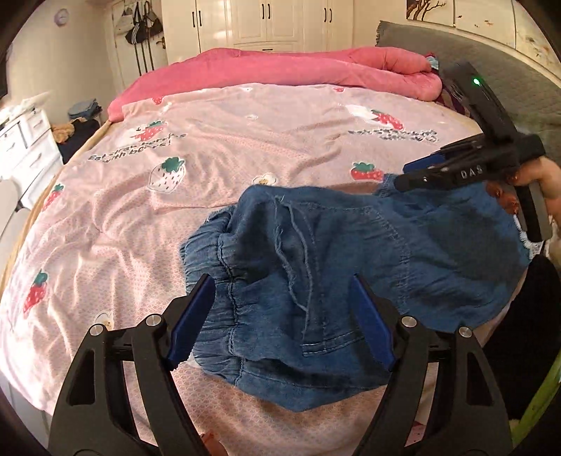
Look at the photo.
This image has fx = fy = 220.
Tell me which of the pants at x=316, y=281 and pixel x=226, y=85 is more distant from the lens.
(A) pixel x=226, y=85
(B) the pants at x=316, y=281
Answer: A
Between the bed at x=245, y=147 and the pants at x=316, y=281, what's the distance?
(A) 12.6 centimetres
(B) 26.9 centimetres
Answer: B
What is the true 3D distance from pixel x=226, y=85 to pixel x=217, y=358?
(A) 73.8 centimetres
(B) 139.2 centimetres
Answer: A
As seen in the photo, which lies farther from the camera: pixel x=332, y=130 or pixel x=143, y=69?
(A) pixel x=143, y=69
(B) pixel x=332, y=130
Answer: A
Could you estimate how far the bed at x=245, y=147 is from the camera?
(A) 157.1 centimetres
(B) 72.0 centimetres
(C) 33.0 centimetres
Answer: C
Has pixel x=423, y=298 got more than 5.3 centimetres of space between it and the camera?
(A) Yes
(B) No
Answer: A
